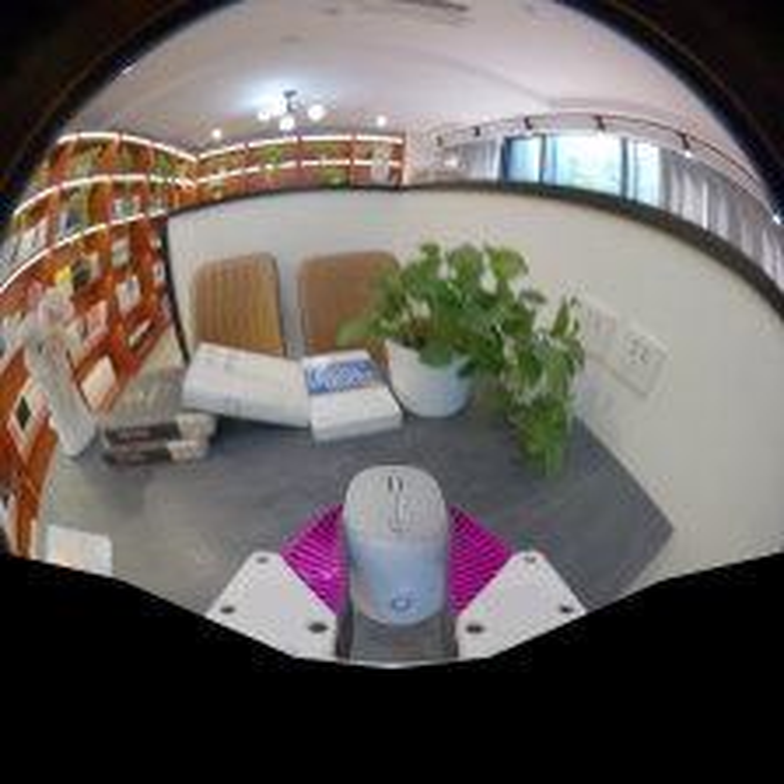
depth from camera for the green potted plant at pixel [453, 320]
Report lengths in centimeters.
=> 33.1
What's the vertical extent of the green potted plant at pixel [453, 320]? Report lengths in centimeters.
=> 27.4
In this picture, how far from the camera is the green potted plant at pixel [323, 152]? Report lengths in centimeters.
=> 327.2
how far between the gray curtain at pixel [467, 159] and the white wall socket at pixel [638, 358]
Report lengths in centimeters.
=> 409.6
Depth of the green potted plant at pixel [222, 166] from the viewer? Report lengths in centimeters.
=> 287.1
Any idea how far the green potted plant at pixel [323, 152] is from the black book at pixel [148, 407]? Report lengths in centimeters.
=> 451.6
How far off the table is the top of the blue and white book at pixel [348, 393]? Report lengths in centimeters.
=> 3.1
